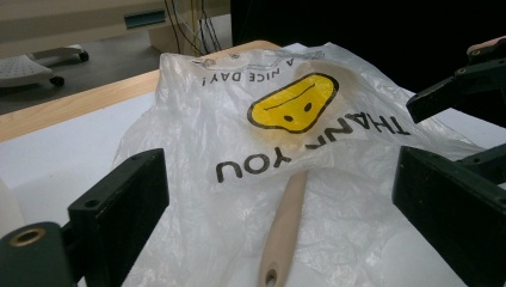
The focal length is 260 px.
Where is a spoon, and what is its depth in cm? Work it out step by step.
Location: (285, 225)
Edges: (271, 225), (297, 232)
Size in the image = √((297 - 271)² + (232 - 225)²) = 27 px
Physical size ≈ 2.3 cm
Distance = focal length × physical size / size in the image = 260 × 2.3 / 27 = 22.1 cm
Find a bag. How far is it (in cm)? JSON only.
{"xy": [251, 138], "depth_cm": 29.4}
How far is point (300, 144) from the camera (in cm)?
29.3
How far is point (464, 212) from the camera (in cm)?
6.8
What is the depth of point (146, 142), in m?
0.290
